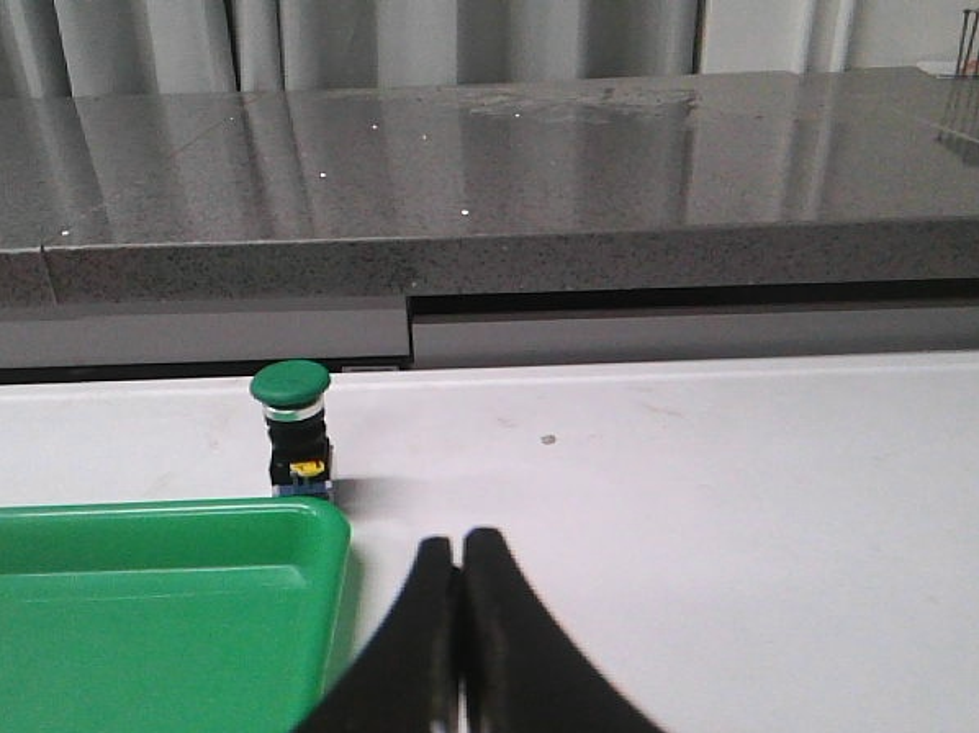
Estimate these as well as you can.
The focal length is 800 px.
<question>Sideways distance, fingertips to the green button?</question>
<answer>The arm's lateral step to align the jaws with the green button is 83 mm left.</answer>
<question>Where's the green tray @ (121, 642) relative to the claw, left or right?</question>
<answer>In this image, the green tray sits on the gripper's left.</answer>
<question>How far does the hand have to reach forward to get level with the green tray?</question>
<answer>The along-axis distance from the fingertips to the green tray works out to 188 mm.</answer>
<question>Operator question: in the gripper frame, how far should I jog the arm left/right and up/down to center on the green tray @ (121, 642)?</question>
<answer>To center the green tray @ (121, 642) on the tool axis, the gripper moves 147 mm left and 160 mm down.</answer>
